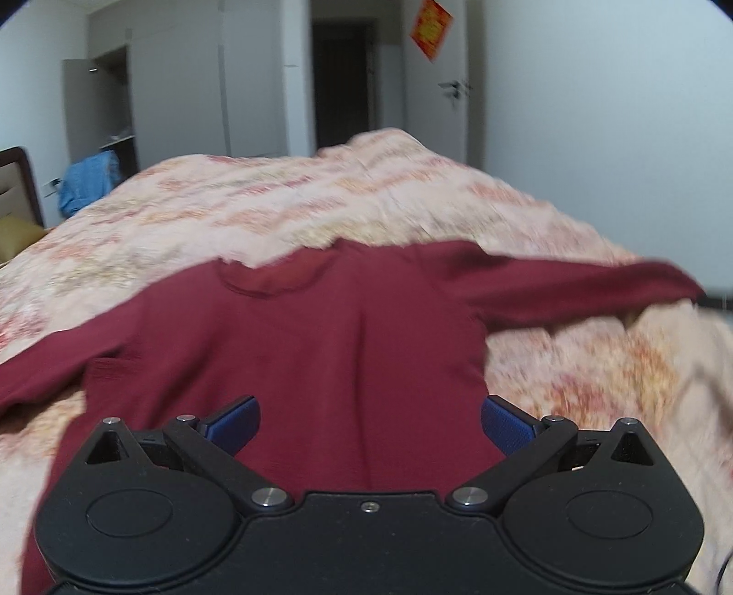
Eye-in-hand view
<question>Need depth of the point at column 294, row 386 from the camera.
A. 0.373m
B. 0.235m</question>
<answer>B</answer>
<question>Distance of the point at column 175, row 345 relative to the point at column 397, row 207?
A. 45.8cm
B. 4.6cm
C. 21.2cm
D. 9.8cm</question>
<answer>A</answer>
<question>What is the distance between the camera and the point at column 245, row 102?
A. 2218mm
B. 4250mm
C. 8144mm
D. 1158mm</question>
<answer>A</answer>
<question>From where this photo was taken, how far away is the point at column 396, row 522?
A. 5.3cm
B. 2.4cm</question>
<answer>A</answer>
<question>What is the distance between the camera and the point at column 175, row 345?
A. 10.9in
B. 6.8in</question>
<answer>A</answer>
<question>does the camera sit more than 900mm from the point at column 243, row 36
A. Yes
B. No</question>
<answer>A</answer>
